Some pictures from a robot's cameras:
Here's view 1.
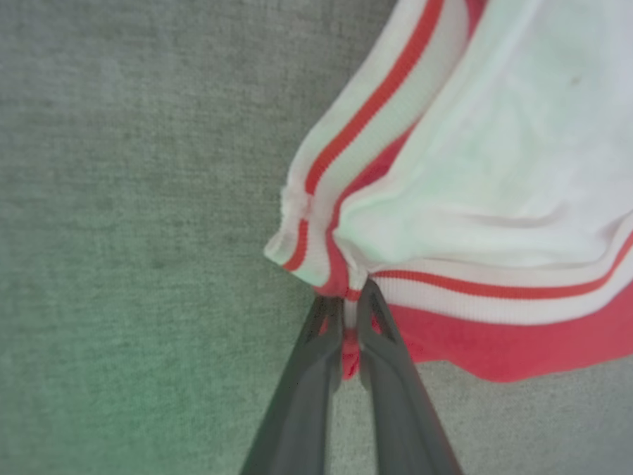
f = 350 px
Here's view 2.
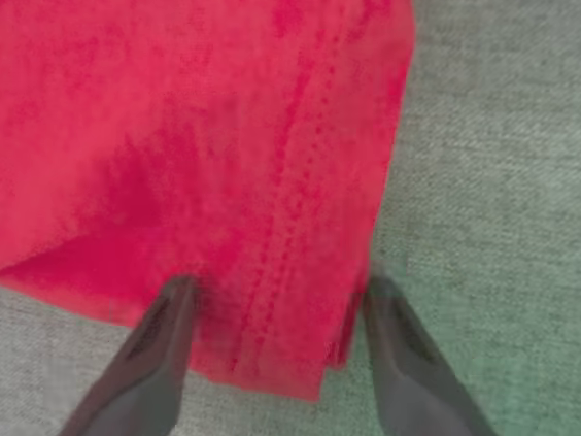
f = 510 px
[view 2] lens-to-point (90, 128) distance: 0.109 meters
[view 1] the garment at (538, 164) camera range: 0.092 meters
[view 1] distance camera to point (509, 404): 0.134 meters
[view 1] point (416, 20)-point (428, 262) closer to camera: point (416, 20)
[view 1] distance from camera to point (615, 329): 0.124 meters
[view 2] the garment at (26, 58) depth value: 0.115 meters
